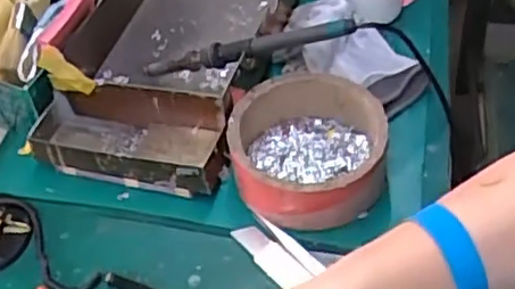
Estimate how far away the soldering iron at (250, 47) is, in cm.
60.6
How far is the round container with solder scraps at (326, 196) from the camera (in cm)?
57.0
